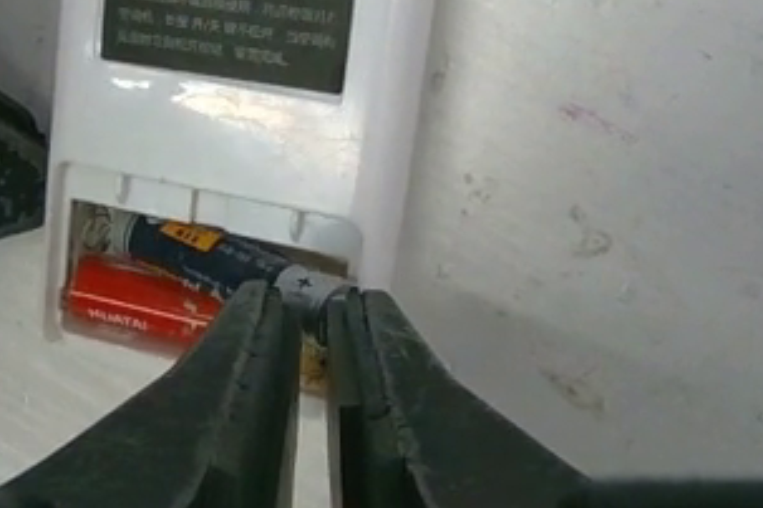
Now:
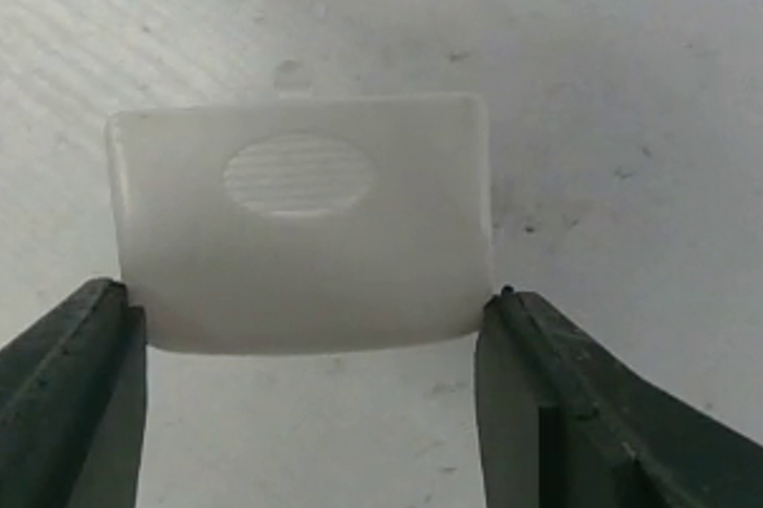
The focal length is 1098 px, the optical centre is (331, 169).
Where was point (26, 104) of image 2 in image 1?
[701, 27]
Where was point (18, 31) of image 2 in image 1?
out of view
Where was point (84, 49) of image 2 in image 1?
out of view
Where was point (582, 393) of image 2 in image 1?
on the gripper
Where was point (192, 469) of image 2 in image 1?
out of view
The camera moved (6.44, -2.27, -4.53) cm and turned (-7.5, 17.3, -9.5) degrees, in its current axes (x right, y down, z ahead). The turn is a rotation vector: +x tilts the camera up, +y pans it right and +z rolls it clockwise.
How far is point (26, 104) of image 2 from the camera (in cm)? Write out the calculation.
In image 1: (701, 27)
Lens distortion: small
Without the rotation = (701, 27) rotated by (7.5, -17.3, 9.5) degrees = (391, -76)
Parallax in x = 391 − 26 = 365 px
Pixels from centre = 391 − 331 = 60 px
Depth = (focal length × move right − pixels from centre × move ahead) ÷ parallax = (1098 × 6.44 − 60 × (-4.53)) ÷ 365 = (7071.12 − (-271.8)) ÷ 365 = 7342.92 ÷ 365 = 20.1 cm
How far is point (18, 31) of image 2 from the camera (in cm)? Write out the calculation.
In image 1: out of view, so can't triangulate
Estimated depth ≈ 19.6 cm
